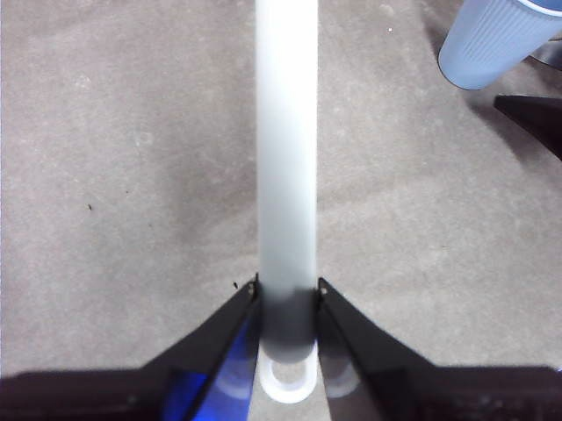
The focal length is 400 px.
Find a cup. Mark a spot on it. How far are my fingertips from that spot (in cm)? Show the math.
Where the fingertips would meet: pixel (287, 291), depth: about 13.3 cm
Cup: pixel (492, 39), depth: about 30.3 cm
Ahead = object depth - fingertip depth = 30.3 - 13.3 = 17.0 cm
Right of the fingertips: about 15.4 cm
Down from the fingertips: about -15.7 cm
Distance = sqrt(ahead^2 + right^2 + down^2) = sqrt(17.0^2 + 15.4^2 + (-15.7)^2) = 27.8 cm
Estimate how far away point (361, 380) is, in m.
0.08
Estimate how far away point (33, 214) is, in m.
0.29
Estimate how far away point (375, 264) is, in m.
0.31
